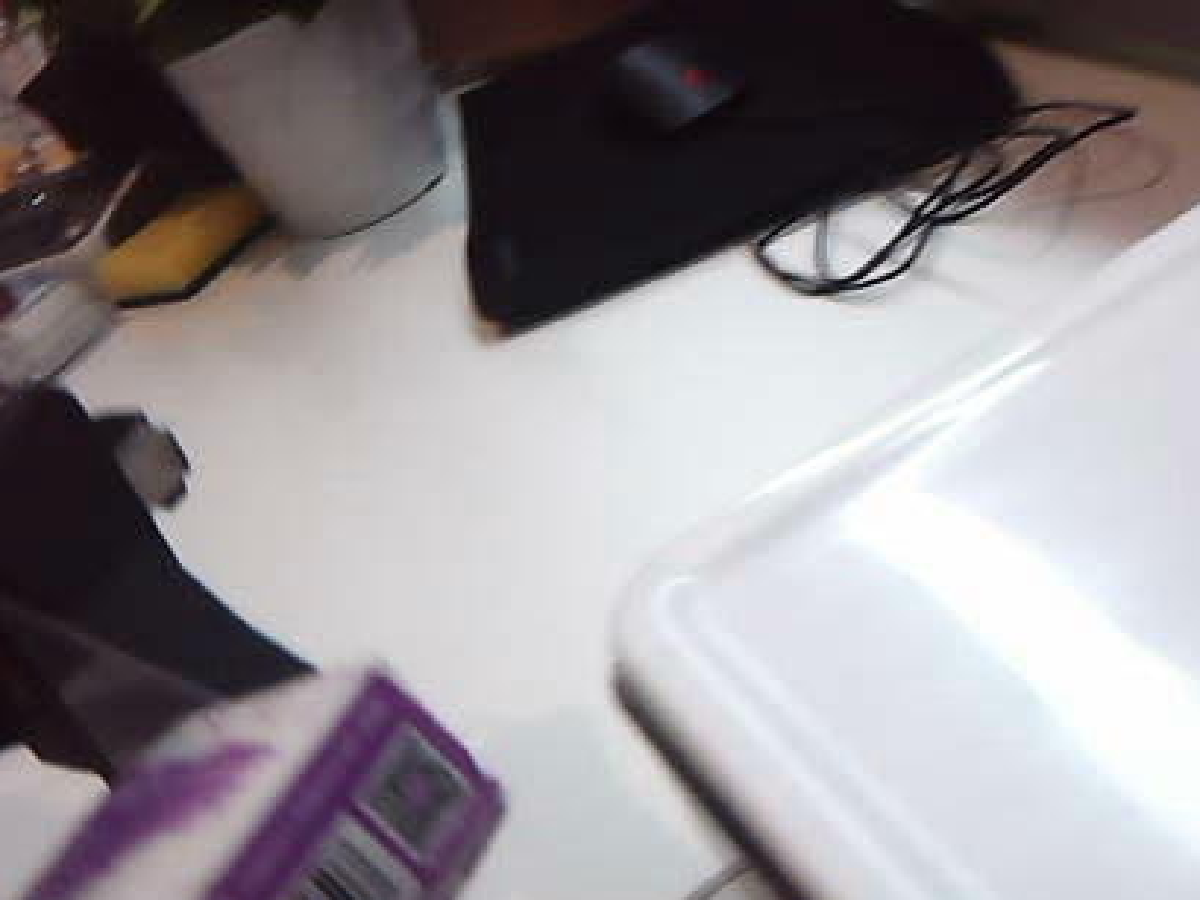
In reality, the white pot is 131 millimeters wide.
